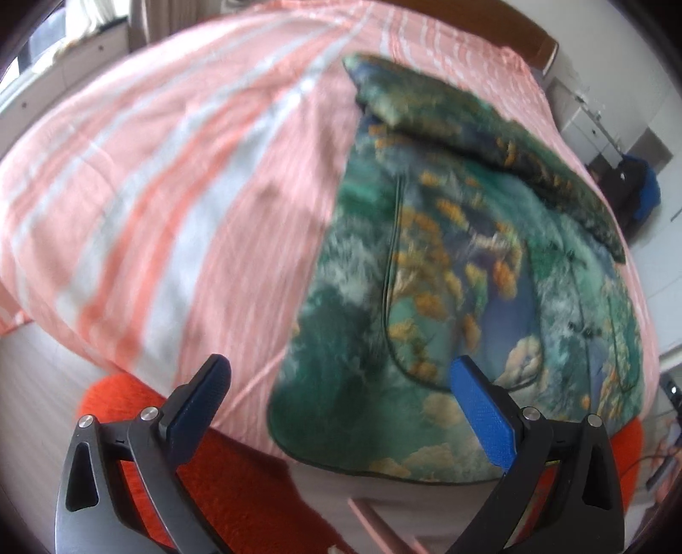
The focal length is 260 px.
distance from camera to the garment @ (x=460, y=277)?
Answer: Roughly 0.128 m
Need depth of the bed @ (x=171, y=171) from the camera.
Answer: Roughly 0.150 m
Would you say the spot at pixel (x=454, y=378) is behind the spot at pixel (x=293, y=105), depth-wise, from the camera's view? Return a boolean.
Answer: False
Which of the two, the spot at pixel (x=197, y=395) or the spot at pixel (x=342, y=368), is further from the camera?
Answer: The spot at pixel (x=342, y=368)
distance the spot at pixel (x=486, y=88) and the garment @ (x=460, y=277)
Answer: Roughly 0.911 m
